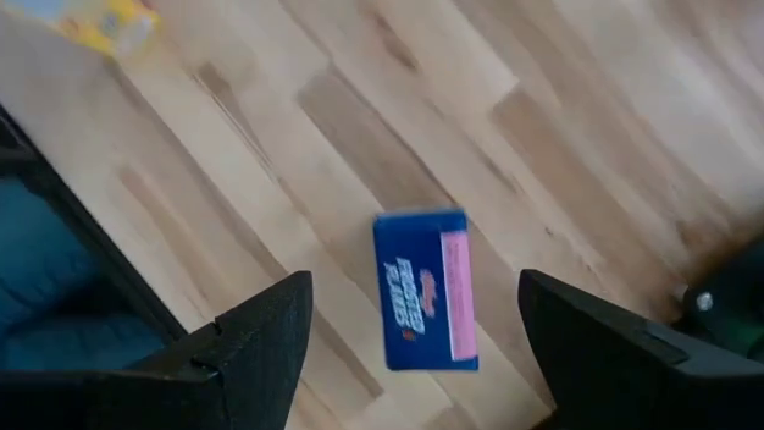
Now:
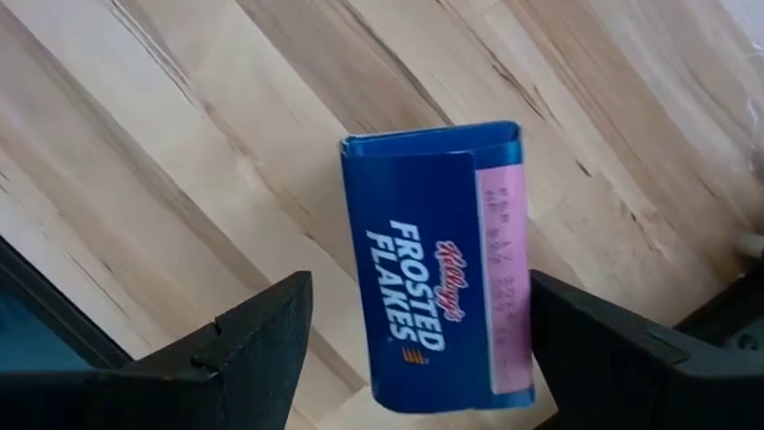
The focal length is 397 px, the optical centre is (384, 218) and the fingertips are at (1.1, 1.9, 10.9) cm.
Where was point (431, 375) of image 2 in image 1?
[418, 347]
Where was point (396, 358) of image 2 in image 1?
[398, 336]
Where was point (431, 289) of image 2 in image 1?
[418, 297]
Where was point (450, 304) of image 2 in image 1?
[428, 306]
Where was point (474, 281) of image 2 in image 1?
[440, 293]
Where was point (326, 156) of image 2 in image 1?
[362, 220]
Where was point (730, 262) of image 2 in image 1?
[668, 306]
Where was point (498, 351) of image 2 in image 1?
[455, 334]
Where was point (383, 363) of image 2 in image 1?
[392, 338]
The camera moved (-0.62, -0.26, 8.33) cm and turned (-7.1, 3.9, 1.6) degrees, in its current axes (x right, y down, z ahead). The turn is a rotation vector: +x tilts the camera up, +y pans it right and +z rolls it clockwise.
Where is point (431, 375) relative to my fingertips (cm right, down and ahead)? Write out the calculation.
Same point in image 1: (418, 347)
Lens distortion: small
Corrected for the turn = (418, 347) rotated by (7.1, -3.9, -1.6) degrees = (393, 293)
Parallax in y = 293 - 375 = -82 px
Pixels from centre = 293 - 218 = 75 px
Depth = (focal length * move down - pixels from centre * move ahead) / parallax = (397 * (-0.26) - 75 * 8.33) / (-82) = (-103.22 - 624.75) / (-82) = -727.97 / (-82) = 8.9 cm
Right of the camera = (x - centre x) * depth / focal length = (431 - 384) * 8.9 / 397 = 1.1 cm
Down from the camera = (y - centre y) * depth / focal length = (375 - 218) * 8.9 / 397 = 3.5 cm
From the fingertips = (right, down, depth) - fingertips = (1.1, 3.5, 8.9) - (1.1, 1.9, 10.9) = (0.0, 1.6, -2.0) cm
Would closing now pinch that exact spot? yes
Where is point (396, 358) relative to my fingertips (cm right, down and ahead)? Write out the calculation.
Same point in image 1: (398, 336)
Lens distortion: small
Corrected for the turn = (398, 336) rotated by (7.1, -3.9, -1.6) degrees = (373, 284)
Parallax in y = 284 - 358 = -74 px
Pixels from centre = 284 - 218 = 66 px
Depth = (focal length * move down - pixels from centre * move ahead) / parallax = (397 * (-0.26) - 66 * 8.33) / (-74) = (-103.22 - 549.78) / (-74) = -653 / (-74) = 8.8 cm
Right of the camera = (x - centre x) * depth / focal length = (396 - 384) * 8.8 / 397 = 0.3 cm
Down from the camera = (y - centre y) * depth / focal length = (358 - 218) * 8.8 / 397 = 3.1 cm
From the fingertips = (right, down, depth) - fingertips = (0.3, 3.1, 8.8) - (1.1, 1.9, 10.9) = (-0.8, 1.2, -2.1) cm
Would closing now pinch that exact spot? yes
